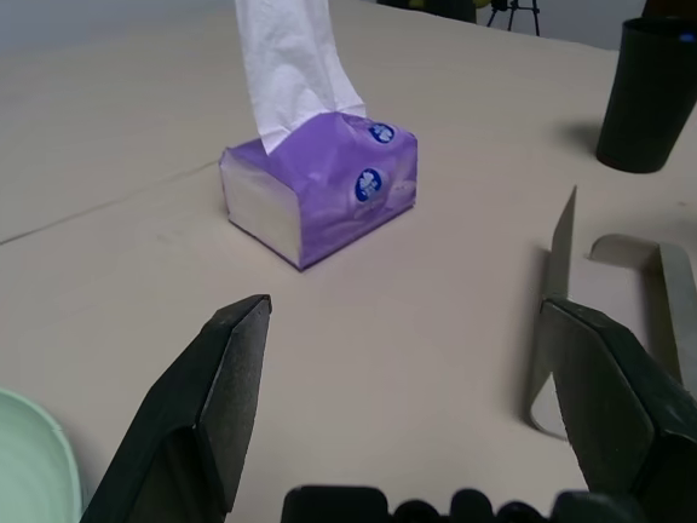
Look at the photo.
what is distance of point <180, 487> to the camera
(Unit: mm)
75 millimeters
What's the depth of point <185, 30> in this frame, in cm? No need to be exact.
90 centimeters
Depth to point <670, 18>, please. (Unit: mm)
401 millimeters
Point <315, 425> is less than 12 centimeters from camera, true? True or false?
False
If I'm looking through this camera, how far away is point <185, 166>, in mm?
453 millimeters
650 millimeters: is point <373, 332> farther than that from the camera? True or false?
False
